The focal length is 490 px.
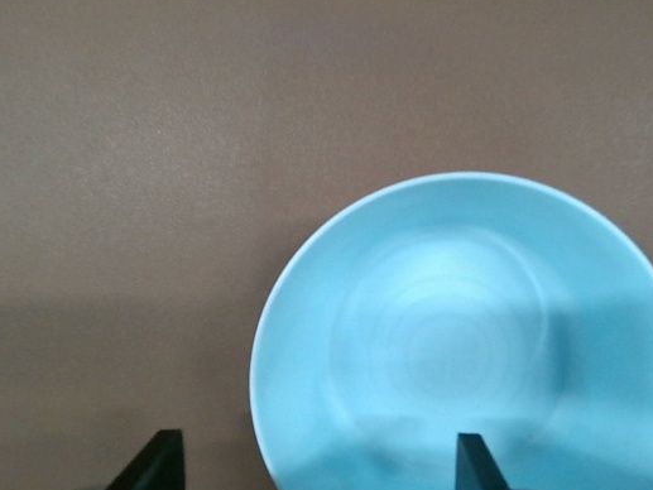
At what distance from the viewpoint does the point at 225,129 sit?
18.7cm

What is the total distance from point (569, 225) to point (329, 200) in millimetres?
83

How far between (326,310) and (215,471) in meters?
0.081

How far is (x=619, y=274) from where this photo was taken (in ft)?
0.443

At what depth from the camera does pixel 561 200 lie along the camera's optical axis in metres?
0.124

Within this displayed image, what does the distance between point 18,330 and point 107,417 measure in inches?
1.96

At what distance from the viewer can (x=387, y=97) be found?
0.179 meters

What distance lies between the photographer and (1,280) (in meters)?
0.200

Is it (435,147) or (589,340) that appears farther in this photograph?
(435,147)

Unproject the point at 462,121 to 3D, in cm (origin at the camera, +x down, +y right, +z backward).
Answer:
(-4.4, 4.9, -17.5)

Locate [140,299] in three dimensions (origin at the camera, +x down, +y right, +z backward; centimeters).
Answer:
(2.1, -7.1, -19.2)

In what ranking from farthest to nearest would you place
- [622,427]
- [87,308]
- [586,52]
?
[87,308], [586,52], [622,427]

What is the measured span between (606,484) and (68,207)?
21.1 centimetres

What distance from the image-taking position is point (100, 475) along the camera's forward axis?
0.195 m

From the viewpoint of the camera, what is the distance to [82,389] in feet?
0.641

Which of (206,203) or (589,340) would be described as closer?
(589,340)

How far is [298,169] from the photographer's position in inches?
7.22
